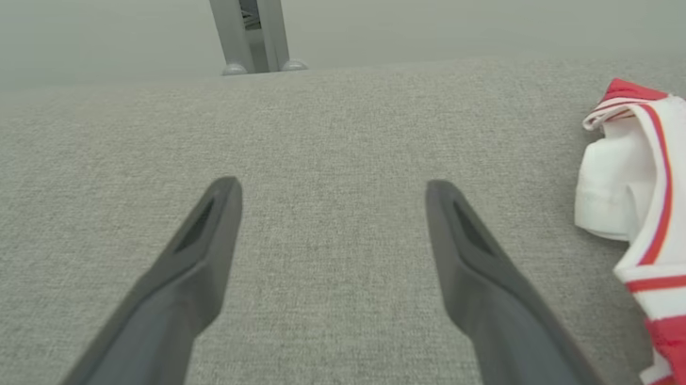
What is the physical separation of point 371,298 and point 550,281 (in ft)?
0.231

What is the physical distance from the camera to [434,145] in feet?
0.851

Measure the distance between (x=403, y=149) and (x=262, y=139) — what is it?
0.084 meters

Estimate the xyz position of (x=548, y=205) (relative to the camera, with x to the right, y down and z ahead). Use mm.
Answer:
(95, 6, 221)

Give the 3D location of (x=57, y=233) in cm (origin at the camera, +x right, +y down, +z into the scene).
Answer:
(-14.1, 2.1, 22.3)

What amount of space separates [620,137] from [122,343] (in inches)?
8.09

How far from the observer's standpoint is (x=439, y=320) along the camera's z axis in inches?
7.09

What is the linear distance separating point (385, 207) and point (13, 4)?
0.652 metres

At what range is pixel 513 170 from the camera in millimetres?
241

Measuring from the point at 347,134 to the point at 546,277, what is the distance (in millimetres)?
132

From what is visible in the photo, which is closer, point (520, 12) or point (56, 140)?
point (56, 140)

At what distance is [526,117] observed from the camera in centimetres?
27.9

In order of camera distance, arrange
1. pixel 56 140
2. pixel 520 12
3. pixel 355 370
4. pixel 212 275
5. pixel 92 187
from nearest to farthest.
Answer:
1. pixel 212 275
2. pixel 355 370
3. pixel 92 187
4. pixel 56 140
5. pixel 520 12

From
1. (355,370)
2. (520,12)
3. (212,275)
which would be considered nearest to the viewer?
(212,275)

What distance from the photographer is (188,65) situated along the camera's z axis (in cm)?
65.9

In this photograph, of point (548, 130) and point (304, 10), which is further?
point (304, 10)

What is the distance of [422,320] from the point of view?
7.10 inches

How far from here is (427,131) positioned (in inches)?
10.73

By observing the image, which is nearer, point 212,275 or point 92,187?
point 212,275

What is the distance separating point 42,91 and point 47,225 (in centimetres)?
20.2

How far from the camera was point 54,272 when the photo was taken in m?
0.206

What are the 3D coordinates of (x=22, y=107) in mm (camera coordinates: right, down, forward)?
(-252, -66, 344)

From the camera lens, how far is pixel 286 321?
18.3 cm
